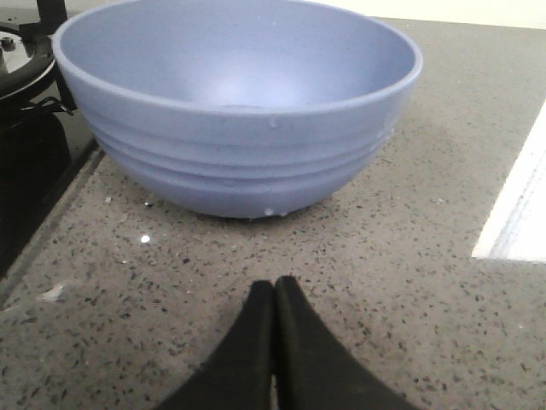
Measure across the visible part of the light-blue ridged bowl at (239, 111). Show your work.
True size ≈ 11.4 cm
Edge pixels: (80, 109), (401, 109)
Size in pixels = 401 - 80 = 321 px
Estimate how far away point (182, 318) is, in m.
0.151
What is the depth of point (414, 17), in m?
0.547
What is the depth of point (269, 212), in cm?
16.6
